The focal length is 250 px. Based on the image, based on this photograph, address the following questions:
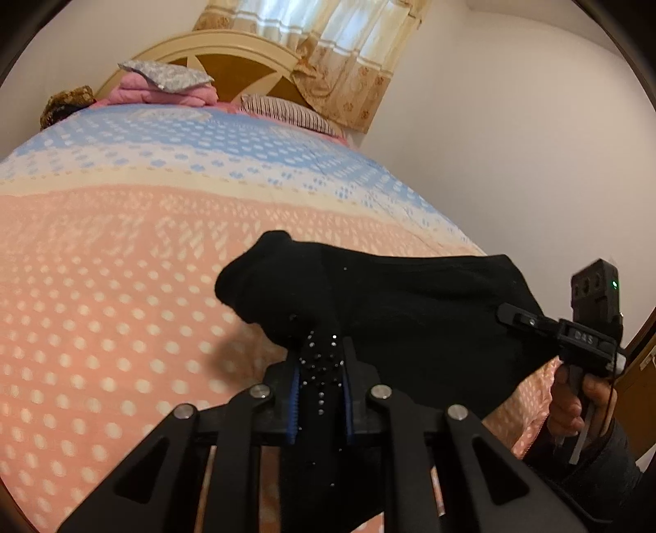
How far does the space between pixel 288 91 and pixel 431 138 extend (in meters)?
1.191

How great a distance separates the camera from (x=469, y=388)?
0.566 ft

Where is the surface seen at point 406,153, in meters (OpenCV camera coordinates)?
(0.760, -1.136, 1.946)

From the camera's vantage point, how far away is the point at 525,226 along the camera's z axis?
3.657ft

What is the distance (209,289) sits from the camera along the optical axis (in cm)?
20.5

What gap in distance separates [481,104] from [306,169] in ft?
5.677

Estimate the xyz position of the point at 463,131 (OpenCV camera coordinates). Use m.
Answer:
(1.077, -1.124, 1.431)

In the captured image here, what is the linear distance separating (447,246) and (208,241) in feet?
1.845

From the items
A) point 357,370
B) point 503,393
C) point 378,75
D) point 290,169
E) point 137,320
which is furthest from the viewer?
point 378,75

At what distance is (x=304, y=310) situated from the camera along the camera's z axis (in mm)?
114

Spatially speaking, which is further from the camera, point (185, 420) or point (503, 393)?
point (503, 393)

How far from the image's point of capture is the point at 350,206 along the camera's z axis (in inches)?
19.33

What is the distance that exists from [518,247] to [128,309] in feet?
5.573

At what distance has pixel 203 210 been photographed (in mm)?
290

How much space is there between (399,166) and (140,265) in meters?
2.290

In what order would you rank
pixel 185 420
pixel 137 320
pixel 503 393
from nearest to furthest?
pixel 185 420, pixel 137 320, pixel 503 393

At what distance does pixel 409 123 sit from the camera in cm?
185.8

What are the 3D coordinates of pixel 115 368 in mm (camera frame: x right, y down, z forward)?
(-133, 57, 116)

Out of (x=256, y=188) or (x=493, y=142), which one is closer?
(x=256, y=188)

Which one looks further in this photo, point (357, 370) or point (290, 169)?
point (290, 169)

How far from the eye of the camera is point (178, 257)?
0.219m

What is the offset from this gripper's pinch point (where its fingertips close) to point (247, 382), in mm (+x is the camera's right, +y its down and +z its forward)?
(-50, 34, 27)

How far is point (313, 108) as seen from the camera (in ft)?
4.877

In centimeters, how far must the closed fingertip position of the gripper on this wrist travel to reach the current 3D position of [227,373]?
7.3

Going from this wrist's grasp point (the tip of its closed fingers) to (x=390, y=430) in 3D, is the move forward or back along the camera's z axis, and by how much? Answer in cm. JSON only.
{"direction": "back", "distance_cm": 6.7}

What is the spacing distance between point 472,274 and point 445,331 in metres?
0.079

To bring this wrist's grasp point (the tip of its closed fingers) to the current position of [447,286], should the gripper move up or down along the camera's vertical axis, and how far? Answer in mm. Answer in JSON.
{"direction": "up", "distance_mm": 30}
